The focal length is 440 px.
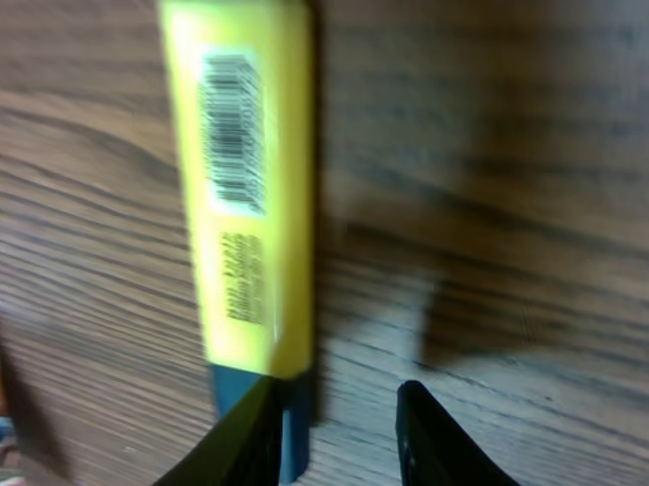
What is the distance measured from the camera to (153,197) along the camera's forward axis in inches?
4.29

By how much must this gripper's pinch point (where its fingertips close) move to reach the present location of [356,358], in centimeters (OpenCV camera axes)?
(0.4, -0.6, 1.3)

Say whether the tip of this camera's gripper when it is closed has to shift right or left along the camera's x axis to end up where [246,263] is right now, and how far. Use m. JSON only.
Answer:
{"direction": "left", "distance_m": 0.019}

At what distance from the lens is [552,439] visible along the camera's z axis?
0.098 metres

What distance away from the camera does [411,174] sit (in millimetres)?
85

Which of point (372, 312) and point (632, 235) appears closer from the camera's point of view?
point (632, 235)

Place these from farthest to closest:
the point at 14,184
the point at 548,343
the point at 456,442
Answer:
the point at 14,184
the point at 548,343
the point at 456,442

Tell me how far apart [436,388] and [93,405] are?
0.388ft

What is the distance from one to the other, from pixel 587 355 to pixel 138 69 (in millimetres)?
113

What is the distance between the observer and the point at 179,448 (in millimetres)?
146

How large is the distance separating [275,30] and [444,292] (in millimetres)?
61

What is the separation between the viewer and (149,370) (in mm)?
136

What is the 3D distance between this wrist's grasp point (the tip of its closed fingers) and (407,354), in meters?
0.019

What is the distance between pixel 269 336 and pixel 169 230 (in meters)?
0.040

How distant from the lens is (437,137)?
0.081 metres

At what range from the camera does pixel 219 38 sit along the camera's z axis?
0.245ft

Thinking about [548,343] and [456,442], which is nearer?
[456,442]

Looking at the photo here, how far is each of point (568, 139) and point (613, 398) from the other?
5.6 cm

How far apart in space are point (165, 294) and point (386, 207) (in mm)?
67

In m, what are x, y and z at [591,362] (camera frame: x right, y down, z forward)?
(0.055, 0.025, 0.088)

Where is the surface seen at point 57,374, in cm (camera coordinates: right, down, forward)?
(-9.1, 4.5, 15.3)

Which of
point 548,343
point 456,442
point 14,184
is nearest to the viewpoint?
point 456,442

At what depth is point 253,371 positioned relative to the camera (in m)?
0.097

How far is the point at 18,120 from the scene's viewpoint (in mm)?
114

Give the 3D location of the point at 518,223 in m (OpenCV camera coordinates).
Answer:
(0.037, -0.004, 0.082)

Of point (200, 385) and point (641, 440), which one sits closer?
point (641, 440)

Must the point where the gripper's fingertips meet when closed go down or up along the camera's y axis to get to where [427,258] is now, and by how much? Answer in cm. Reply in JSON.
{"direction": "up", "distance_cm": 3.1}
